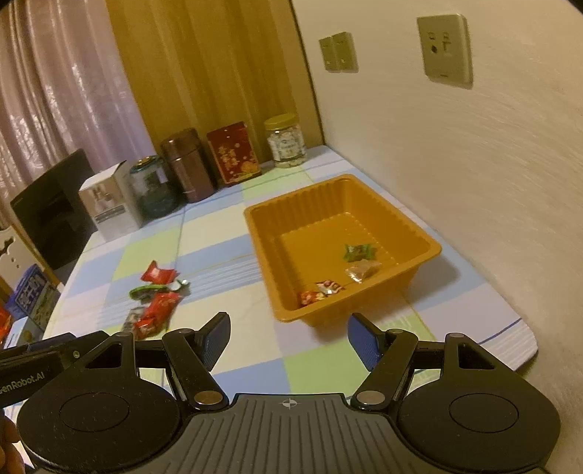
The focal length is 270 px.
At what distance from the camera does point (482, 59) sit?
0.644ft

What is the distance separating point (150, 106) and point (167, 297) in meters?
0.569

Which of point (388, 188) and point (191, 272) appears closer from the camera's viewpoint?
point (191, 272)

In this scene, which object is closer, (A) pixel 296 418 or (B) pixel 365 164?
(A) pixel 296 418

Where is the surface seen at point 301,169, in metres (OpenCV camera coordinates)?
(0.028, -0.185, 0.743)

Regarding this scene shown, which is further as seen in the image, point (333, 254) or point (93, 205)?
point (93, 205)

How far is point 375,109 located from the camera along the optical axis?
18.80 inches

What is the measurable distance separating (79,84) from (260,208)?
161.1 cm

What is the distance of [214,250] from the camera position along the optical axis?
0.536m

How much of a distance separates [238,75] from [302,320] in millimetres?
686

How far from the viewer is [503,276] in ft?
0.923

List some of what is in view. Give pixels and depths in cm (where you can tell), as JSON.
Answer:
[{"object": "green candy", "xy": [354, 251], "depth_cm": 40.9}, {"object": "orange plastic tray", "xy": [260, 232]}, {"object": "clear-wrapped candy", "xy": [361, 271]}]

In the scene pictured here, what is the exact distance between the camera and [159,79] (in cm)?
62.6

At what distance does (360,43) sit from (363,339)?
514 mm

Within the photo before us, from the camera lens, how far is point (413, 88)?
0.339 meters

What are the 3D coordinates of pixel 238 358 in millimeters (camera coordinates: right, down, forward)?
(-67, 153, 325)

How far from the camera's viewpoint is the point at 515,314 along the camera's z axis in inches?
10.16

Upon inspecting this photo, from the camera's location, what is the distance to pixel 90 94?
3.813 ft
